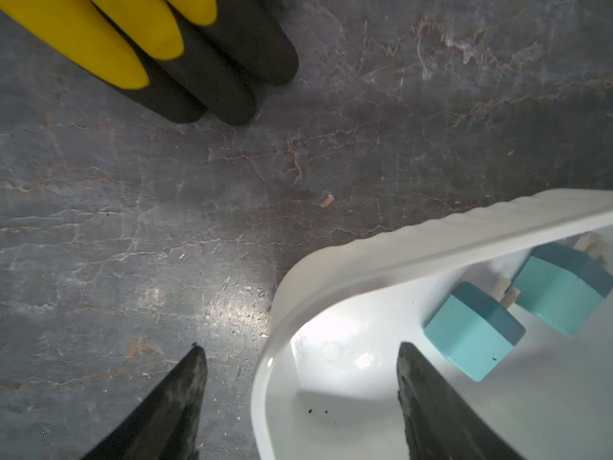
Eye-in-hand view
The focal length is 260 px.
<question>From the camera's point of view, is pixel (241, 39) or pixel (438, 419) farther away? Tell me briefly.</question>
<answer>Probably pixel (241, 39).</answer>
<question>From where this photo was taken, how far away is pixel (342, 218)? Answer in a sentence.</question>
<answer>The depth is 15.4cm.</answer>
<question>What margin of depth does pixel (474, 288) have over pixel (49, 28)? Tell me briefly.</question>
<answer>Something like 7.8cm.</answer>
